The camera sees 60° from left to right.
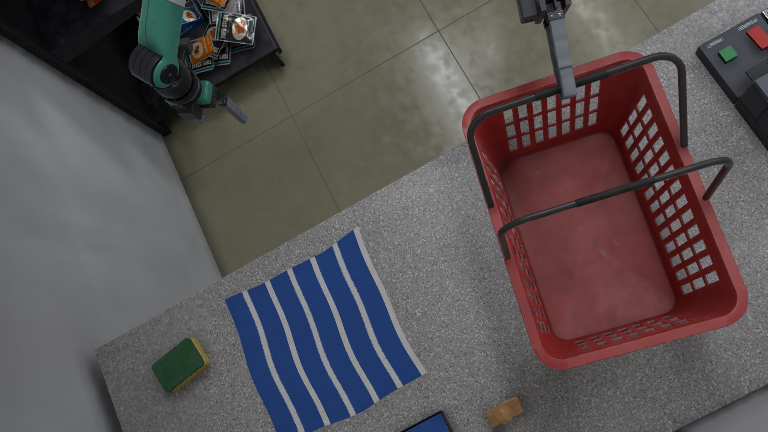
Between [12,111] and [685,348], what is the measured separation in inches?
61.17

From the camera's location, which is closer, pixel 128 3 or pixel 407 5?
pixel 128 3

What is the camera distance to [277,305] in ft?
4.256

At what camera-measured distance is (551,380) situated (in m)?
1.161

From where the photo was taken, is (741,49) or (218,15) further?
(218,15)

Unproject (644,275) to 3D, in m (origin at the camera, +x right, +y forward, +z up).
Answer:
(0.451, 1.161, -0.103)

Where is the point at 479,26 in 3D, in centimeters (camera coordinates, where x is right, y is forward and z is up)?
(33.0, 232.0, 65.5)

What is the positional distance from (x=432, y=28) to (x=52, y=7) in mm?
1202

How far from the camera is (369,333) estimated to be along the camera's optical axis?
1.247 m

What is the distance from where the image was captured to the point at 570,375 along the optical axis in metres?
1.156

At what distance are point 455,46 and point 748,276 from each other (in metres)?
1.427

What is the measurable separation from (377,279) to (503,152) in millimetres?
332

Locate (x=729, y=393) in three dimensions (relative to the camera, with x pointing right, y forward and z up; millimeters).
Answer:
(565, 1097, -290)

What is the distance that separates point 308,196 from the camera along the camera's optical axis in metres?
2.321

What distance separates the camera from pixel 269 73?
246.0 centimetres

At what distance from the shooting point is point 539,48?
7.400ft

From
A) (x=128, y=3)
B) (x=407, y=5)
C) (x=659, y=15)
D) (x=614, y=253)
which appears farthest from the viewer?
(x=407, y=5)

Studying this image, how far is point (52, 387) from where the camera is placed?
4.064 ft

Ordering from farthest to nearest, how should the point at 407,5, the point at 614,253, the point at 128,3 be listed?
the point at 407,5 → the point at 128,3 → the point at 614,253

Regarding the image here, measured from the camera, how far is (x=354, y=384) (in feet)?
4.042

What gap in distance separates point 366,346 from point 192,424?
0.371 m

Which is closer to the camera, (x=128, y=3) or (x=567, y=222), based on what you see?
(x=567, y=222)

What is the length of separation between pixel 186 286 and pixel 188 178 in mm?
561
